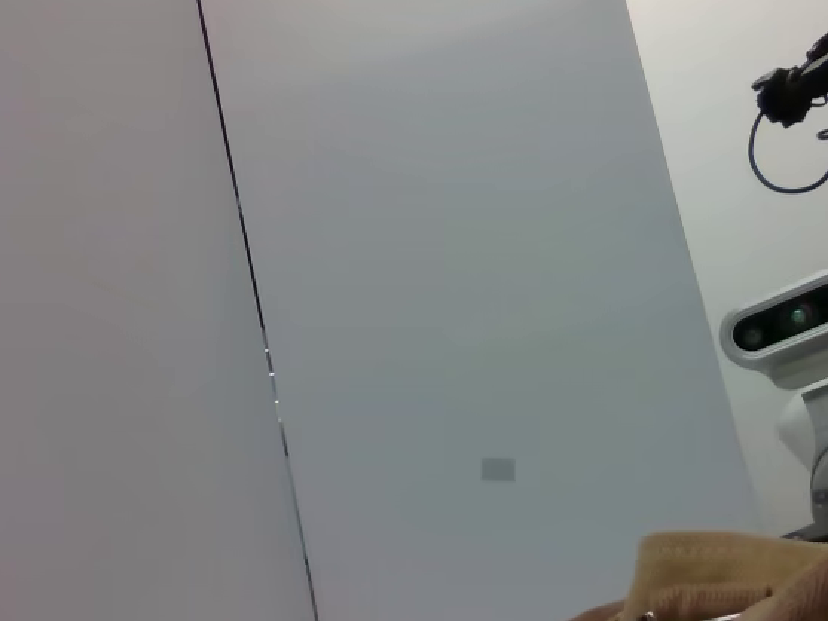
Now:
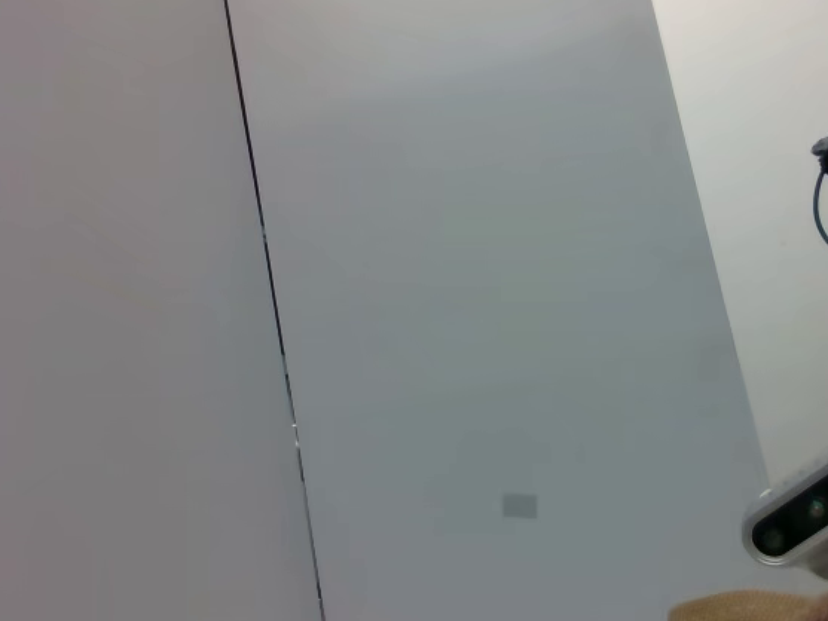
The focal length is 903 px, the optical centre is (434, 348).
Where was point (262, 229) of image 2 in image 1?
[237, 199]
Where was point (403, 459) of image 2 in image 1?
[383, 428]
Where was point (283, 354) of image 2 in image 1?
[262, 327]
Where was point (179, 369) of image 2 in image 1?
[158, 344]
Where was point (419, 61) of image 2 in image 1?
[388, 34]
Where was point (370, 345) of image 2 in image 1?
[348, 317]
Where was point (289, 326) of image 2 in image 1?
[267, 300]
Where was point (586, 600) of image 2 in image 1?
[564, 558]
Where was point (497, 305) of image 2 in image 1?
[471, 274]
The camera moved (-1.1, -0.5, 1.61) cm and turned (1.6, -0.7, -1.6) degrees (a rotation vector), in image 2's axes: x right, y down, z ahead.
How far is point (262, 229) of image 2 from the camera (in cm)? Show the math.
Same point in image 1: (237, 199)
Lens distortion: small
Without the rotation = (237, 199) rotated by (-1.6, 0.7, 1.6) degrees = (253, 220)
Parallax in x = 253 - 262 = -9 px, too small to triangulate
Depth ≈ 84.6 cm
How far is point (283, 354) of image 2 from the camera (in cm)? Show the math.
Same point in image 1: (262, 327)
Lens distortion: small
Without the rotation = (262, 327) rotated by (-1.6, 0.7, 1.6) degrees = (274, 348)
Parallax in x = 274 - 283 = -9 px, too small to triangulate
Depth ≈ 83.0 cm
